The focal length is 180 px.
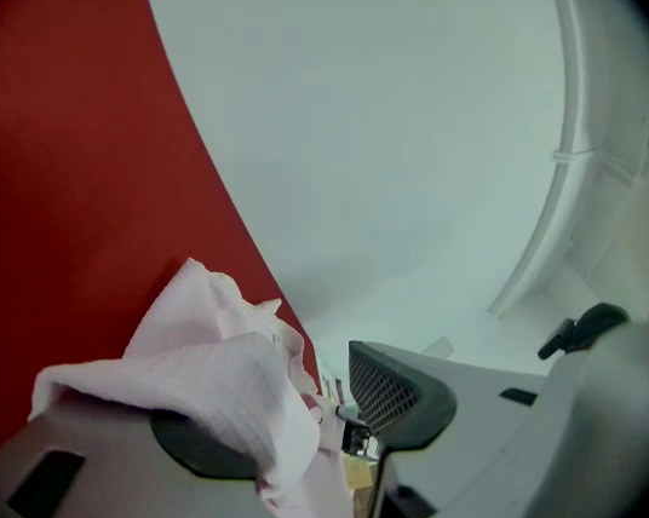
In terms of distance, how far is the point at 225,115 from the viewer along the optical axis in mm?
226

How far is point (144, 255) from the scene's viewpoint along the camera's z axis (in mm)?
100

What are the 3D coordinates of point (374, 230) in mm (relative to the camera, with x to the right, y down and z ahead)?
(127, -71, 454)

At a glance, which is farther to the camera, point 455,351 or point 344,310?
point 455,351

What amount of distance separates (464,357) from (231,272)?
173.3 cm

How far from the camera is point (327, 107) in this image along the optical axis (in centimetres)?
26.2

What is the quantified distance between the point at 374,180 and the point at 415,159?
11.2 cm

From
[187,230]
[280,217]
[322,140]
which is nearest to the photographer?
[187,230]

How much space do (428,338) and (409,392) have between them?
4.483ft

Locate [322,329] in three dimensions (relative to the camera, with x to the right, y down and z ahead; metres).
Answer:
(-0.004, 0.276, 0.689)

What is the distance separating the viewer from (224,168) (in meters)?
0.278

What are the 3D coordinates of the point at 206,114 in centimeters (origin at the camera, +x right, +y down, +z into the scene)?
(-18.7, -23.7, 21.4)

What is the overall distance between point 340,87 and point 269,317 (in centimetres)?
42.0

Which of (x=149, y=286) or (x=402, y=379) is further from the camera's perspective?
(x=149, y=286)

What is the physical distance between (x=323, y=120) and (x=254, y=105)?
119mm

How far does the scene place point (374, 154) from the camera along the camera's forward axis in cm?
33.5

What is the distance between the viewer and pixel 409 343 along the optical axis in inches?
42.80

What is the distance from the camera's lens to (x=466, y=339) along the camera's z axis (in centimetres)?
117.0

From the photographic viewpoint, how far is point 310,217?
1.271 feet

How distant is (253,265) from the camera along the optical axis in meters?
0.344

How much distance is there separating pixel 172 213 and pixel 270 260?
0.291m

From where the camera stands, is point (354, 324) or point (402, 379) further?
point (354, 324)

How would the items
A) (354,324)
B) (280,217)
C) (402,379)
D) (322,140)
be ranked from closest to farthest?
(402,379), (322,140), (280,217), (354,324)
